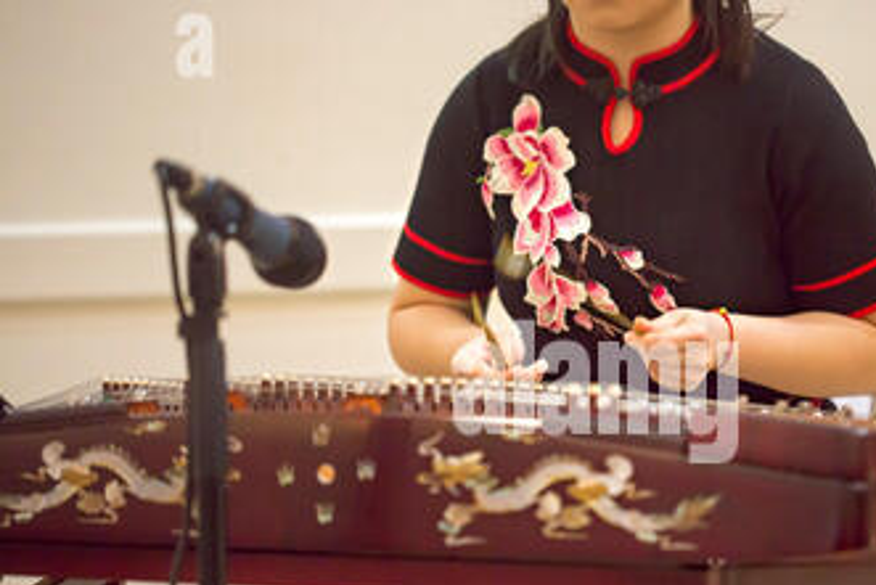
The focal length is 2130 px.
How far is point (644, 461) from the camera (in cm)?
201.7
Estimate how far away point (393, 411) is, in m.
2.123
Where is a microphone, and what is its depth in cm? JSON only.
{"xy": [250, 226], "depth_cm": 200.9}
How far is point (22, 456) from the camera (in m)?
2.203
